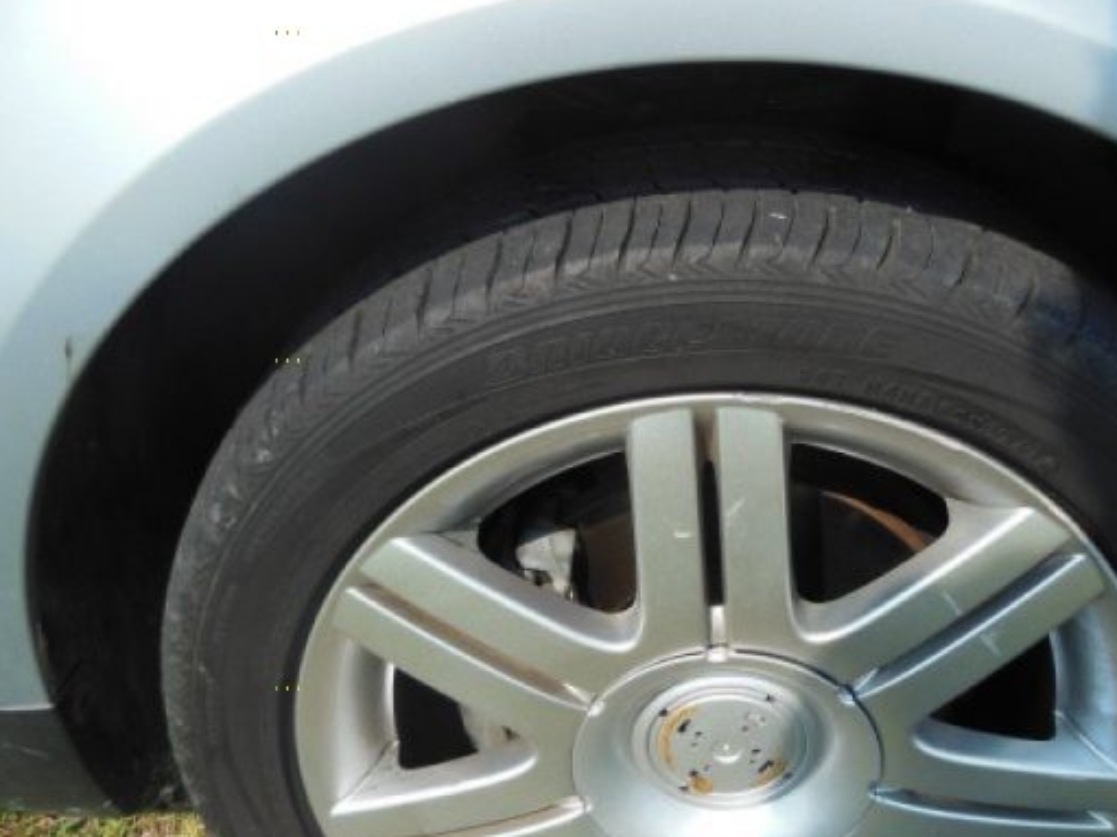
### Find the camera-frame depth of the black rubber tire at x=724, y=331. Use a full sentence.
The camera sees the black rubber tire at x=724, y=331 at a depth of 1079 millimetres.

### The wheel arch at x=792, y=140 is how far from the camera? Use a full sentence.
The photo places the wheel arch at x=792, y=140 at a depth of 1136 millimetres.

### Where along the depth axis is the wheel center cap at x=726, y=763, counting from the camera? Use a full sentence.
Seen from the camera, the wheel center cap at x=726, y=763 lies at a depth of 1229 millimetres.

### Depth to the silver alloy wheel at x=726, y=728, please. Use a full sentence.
The camera sees the silver alloy wheel at x=726, y=728 at a depth of 1209 millimetres.

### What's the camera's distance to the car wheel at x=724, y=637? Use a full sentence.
In this image, the depth of the car wheel at x=724, y=637 is roughly 1175 millimetres.

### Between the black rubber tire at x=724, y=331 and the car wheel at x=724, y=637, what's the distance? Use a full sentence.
A string stretched from the black rubber tire at x=724, y=331 to the car wheel at x=724, y=637 would measure 184 millimetres.

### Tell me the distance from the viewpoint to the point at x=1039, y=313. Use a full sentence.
Looking through the camera, the point at x=1039, y=313 is about 1086 millimetres away.

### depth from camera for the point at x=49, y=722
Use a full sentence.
The distance between the camera and the point at x=49, y=722 comes out to 1221 millimetres.

